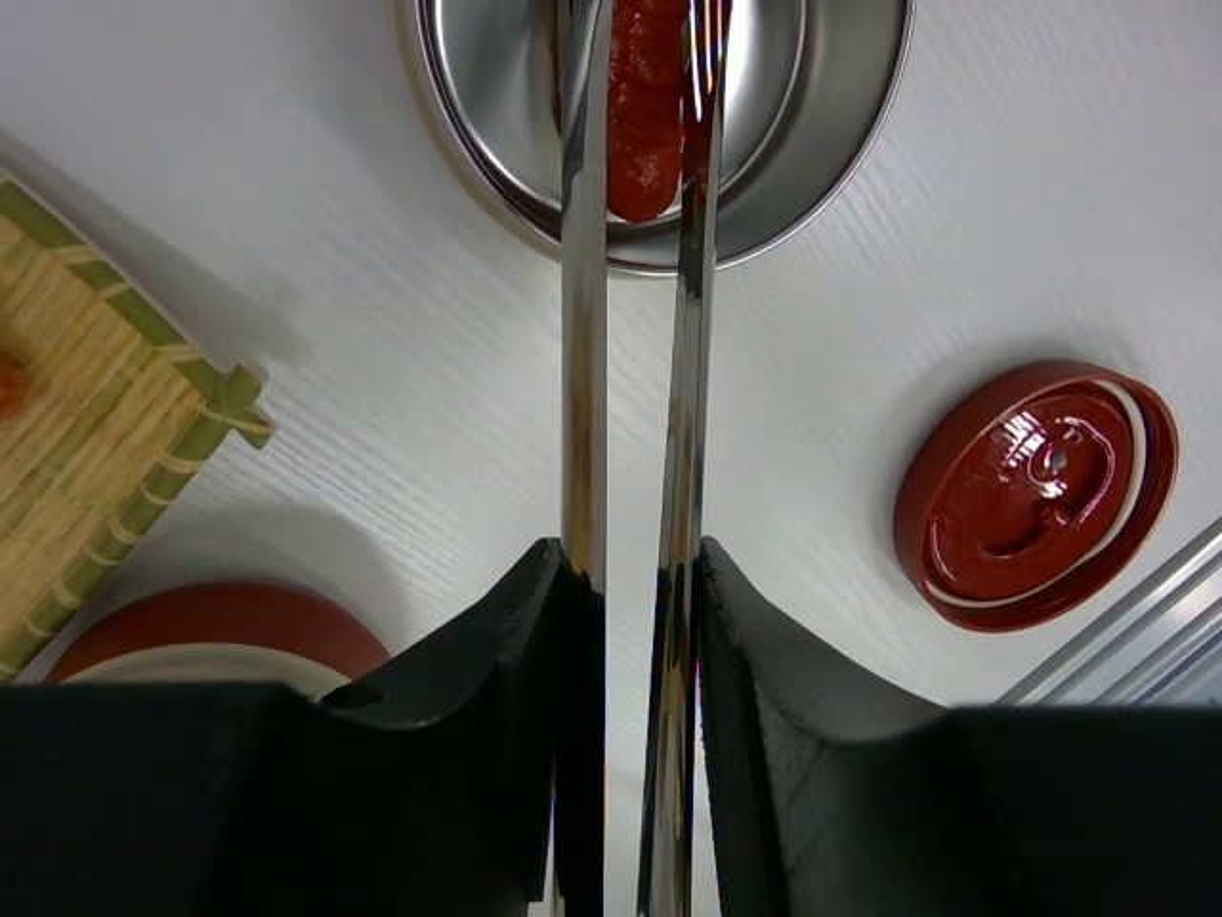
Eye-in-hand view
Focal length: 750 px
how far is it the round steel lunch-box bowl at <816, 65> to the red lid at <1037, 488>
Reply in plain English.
distance from the round steel lunch-box bowl at <816, 65> to the red lid at <1037, 488> is roughly 19.4 cm

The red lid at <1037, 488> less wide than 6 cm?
No

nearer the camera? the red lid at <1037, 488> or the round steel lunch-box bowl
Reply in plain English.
Between the red lid at <1037, 488> and the round steel lunch-box bowl, the one closer to the camera is the round steel lunch-box bowl.

